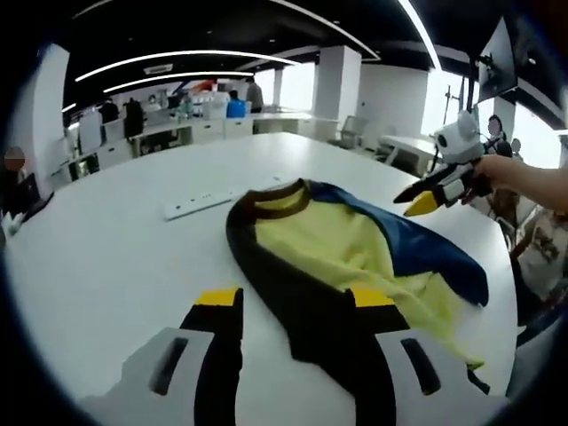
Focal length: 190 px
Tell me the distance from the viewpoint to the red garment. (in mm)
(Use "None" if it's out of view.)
None

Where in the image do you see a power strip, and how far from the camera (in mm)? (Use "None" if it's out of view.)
(200, 202), 323 millimetres

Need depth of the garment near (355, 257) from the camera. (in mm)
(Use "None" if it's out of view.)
217 millimetres

